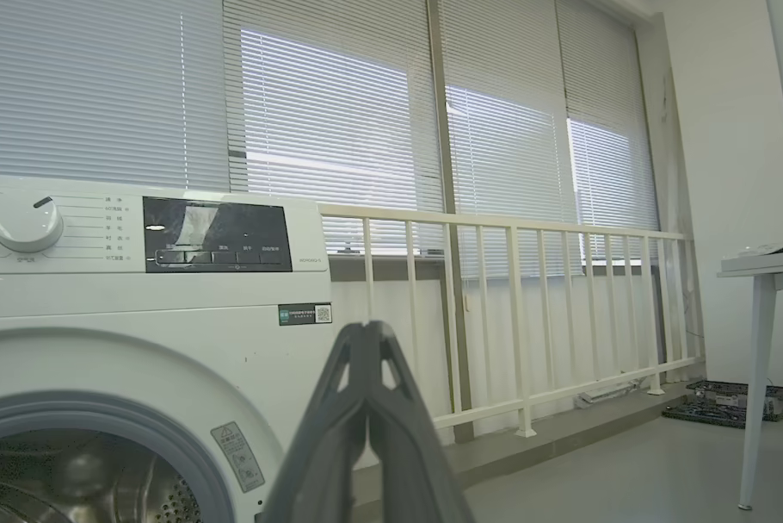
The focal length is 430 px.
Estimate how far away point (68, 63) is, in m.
1.20
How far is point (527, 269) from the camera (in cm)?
182.5
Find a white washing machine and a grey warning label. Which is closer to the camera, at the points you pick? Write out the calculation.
White washing machine: pixel (93, 317), depth ~ 38.4 cm
Grey warning label: pixel (231, 440), depth ~ 44.1 cm
Compare the depths: 38.4 < 44.1
Closer: white washing machine
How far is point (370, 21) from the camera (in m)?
1.76
